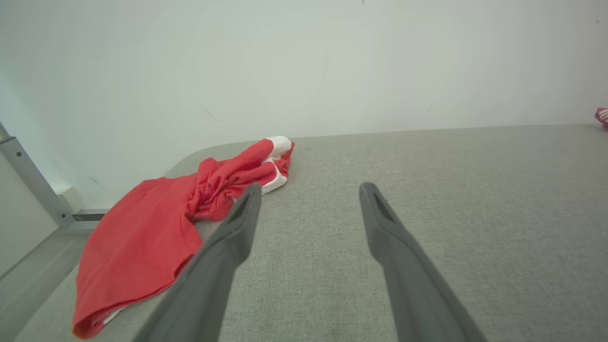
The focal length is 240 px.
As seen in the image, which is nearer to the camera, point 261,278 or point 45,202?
point 261,278

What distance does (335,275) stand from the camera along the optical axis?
21.6cm

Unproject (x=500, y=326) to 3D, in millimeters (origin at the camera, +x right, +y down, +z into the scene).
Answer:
(150, 119, 169)

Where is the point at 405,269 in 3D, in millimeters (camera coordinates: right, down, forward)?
(30, 29, 68)

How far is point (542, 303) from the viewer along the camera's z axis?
0.177m

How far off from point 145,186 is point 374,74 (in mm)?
548

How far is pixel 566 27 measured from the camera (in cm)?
53.5

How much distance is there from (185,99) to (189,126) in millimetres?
74

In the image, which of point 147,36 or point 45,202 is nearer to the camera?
point 147,36

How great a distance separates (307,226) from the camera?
0.875 ft

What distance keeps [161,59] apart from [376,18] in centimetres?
52.8

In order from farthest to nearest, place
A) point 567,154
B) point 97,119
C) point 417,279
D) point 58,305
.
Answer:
point 97,119, point 567,154, point 58,305, point 417,279

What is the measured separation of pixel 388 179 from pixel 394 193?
0.032m

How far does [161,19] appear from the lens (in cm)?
57.2

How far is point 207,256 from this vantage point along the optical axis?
0.237 ft

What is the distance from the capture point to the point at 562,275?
0.628ft

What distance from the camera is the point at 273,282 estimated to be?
8.55 inches

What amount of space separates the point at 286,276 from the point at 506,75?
2.379 feet

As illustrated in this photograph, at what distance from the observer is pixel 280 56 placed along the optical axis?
0.598 m

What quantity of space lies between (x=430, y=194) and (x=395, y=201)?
0.045 m

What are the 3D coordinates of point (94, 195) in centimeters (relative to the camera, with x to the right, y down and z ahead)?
(-73.0, 8.6, 82.1)

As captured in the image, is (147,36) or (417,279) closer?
(417,279)

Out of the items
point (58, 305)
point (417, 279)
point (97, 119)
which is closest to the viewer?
point (417, 279)
